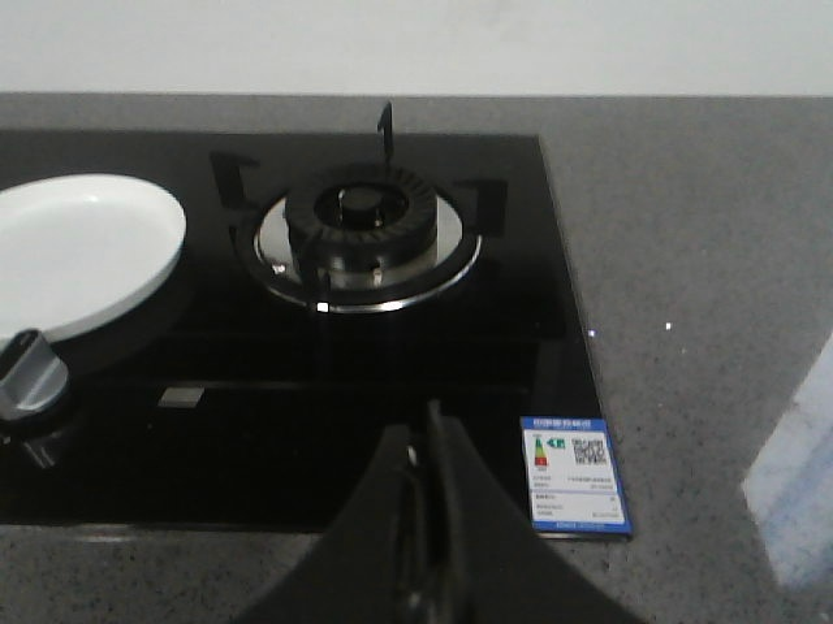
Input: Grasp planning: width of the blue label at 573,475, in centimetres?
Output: 4.7 cm
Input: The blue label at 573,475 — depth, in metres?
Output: 0.327 m
